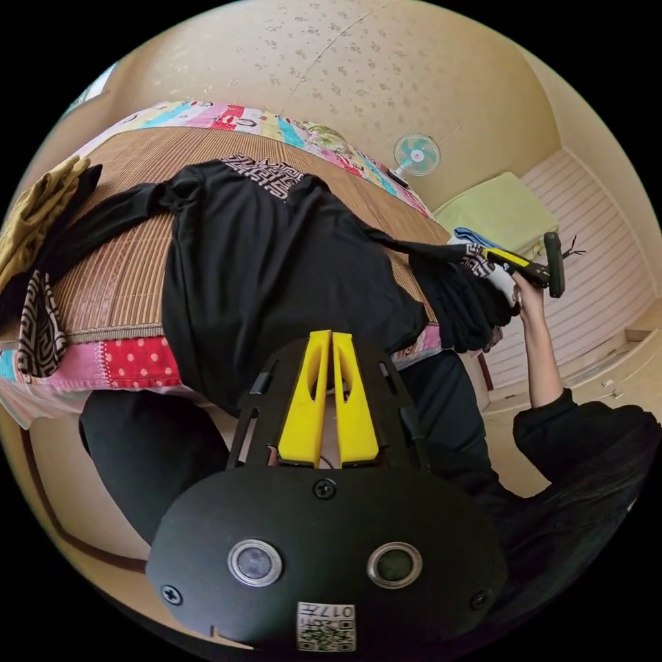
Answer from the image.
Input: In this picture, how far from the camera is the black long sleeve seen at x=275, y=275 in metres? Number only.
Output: 0.288
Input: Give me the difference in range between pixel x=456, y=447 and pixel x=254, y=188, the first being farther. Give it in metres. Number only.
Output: 0.053
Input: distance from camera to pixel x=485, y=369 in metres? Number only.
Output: 2.378
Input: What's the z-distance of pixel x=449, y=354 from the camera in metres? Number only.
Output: 0.588
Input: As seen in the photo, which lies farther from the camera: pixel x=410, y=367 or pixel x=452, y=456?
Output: pixel x=410, y=367
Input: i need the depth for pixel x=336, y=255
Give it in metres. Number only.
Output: 0.393
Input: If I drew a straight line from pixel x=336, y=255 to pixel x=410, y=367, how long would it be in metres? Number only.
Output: 0.453
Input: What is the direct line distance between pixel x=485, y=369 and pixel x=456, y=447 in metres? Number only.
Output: 2.773
